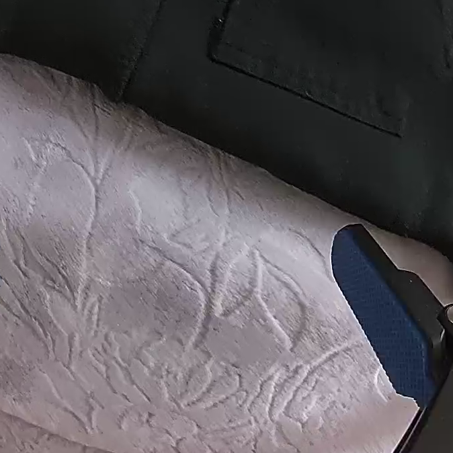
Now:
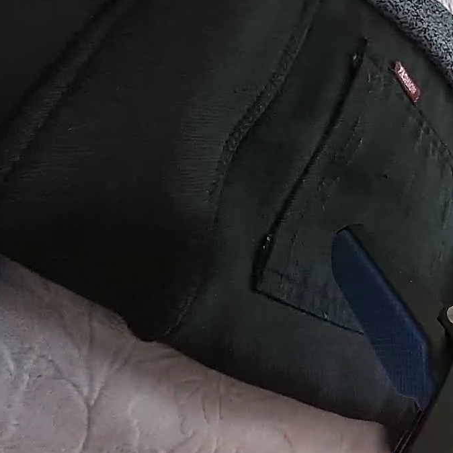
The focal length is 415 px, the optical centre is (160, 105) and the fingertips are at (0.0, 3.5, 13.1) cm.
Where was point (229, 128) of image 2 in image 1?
out of view
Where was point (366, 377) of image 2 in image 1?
[384, 174]
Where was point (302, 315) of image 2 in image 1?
[276, 89]
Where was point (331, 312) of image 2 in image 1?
[314, 91]
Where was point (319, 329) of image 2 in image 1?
[302, 107]
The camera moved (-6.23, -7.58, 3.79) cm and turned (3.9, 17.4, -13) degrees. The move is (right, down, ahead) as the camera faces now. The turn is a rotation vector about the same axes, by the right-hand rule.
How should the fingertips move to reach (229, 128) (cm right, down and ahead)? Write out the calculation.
In image 1: out of view, so can't triangulate
Estimated depth ≈ 14.0 cm
Right of the camera = (x − centre x) × depth ÷ focal length = (229 − 160) × 14.0 ÷ 415 = 2.3 cm
Down from the camera = (y − centre y) × depth ÷ focal length = (128 − 105) × 14.0 ÷ 415 = 0.8 cm
From the fingertips = (right, down, depth) − fingertips = (2.3, 0.8, 14.0) − (0.0, 3.5, 13.1) = (2.3, -2.7, 0.9) cm
Between the fingers? no
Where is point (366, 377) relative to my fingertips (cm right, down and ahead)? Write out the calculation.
In image 1: (384, 174)
Lens distortion: too large to triangulate
Estimated depth ≈ 15.0 cm
Right of the camera ≈ 10.0 cm
Down from the camera ≈ 13.1 cm
From the fingertips = (right, down, depth) − fingertips = (10.0, 13.1, 15.0) − (0.0, 3.5, 13.1) = (10.0, 9.6, 1.9) cm
Between the fingers? no
